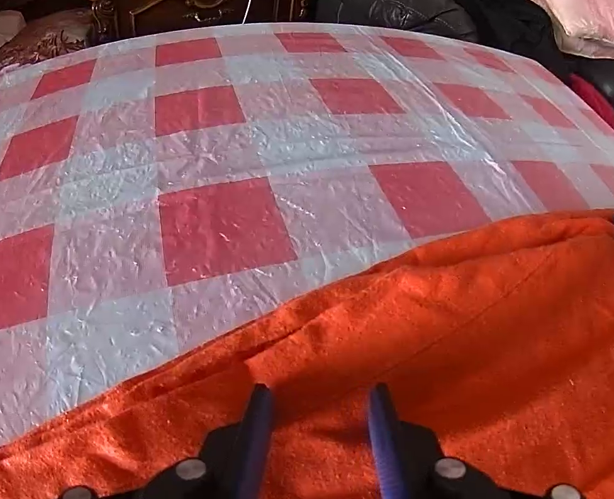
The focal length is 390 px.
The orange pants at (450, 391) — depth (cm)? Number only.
12.5
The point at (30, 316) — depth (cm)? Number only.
13.7
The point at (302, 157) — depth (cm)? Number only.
21.3
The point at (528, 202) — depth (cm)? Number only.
21.9
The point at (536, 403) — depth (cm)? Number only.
12.3
